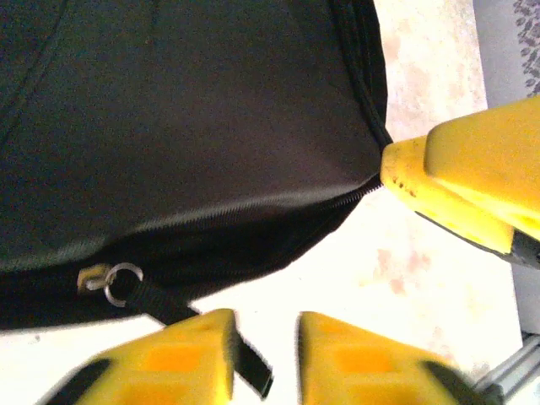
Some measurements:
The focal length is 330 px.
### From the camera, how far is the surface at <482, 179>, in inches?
approx. 3.2 inches

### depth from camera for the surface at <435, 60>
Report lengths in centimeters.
approx. 48.6 centimeters

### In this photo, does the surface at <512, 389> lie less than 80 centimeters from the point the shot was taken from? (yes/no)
yes

